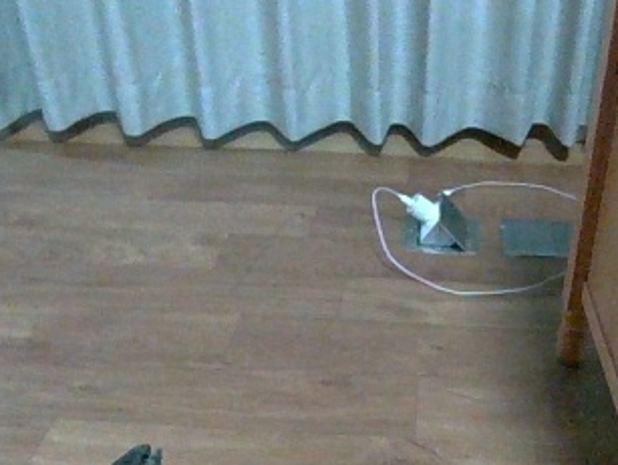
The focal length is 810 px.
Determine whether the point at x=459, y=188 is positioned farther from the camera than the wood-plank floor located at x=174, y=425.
Yes

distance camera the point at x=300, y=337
106 cm

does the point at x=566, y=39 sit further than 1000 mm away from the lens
Yes

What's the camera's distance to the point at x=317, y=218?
135 cm

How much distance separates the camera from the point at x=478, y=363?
99 cm

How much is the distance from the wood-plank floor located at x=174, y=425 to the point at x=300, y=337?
21 cm

